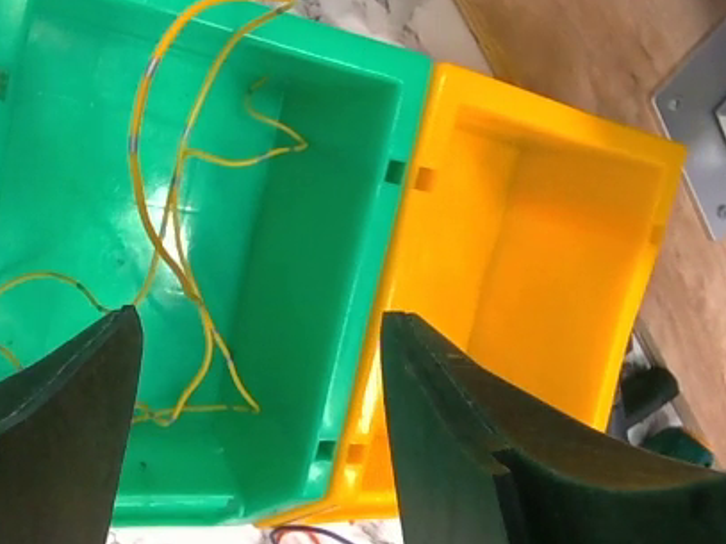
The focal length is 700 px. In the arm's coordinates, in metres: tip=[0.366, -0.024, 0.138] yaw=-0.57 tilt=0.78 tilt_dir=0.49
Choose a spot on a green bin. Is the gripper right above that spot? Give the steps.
Green bin: at (309, 252)
Going straight down, the gripper lands at: (136, 229)
Gap right in the image ≈ 0.047 m
Gap up in the image ≈ -0.003 m
Image right, in the arm's axes = (cos(yaw), sin(yaw)) = (cos(-0.57), sin(-0.57)) = (0.842, -0.540)
Image up, in the arm's axes = (-sin(yaw), cos(yaw)) = (0.540, 0.842)
Move = gap right × image right + gap up × image up = 0.047 × (0.842, -0.540) + (-0.003) × (0.540, 0.842) = (0.038, -0.028) m
Goal = tip + move = (0.366, -0.024) + (0.038, -0.028) = (0.404, -0.052) m
Length of the move = √(0.038² + (-0.028)²) = 0.047 m
Lined up (within 0.02 m)? 0.047 ≥ 0.02, so no
